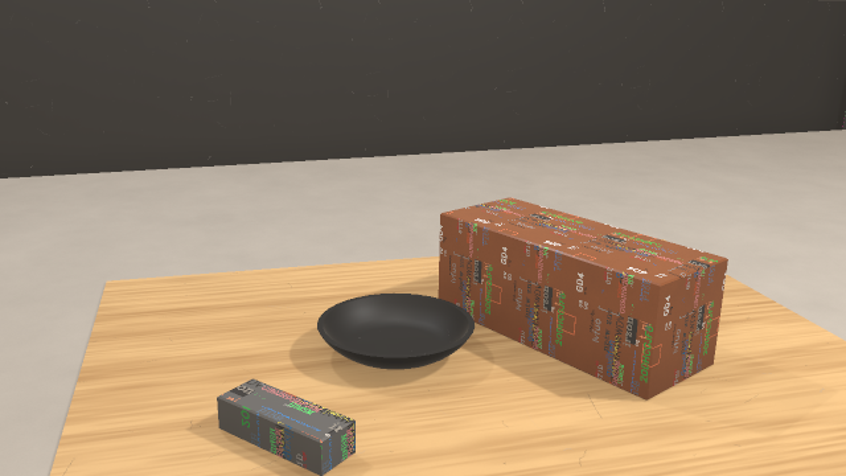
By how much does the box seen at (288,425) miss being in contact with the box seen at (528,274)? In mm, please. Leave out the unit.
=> 131
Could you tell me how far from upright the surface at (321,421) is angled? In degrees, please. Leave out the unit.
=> 90
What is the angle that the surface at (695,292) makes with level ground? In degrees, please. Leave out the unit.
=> 90
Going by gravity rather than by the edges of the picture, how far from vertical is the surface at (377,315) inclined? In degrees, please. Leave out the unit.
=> 49
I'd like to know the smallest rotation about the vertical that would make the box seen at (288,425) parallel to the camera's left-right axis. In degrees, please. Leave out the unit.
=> 35
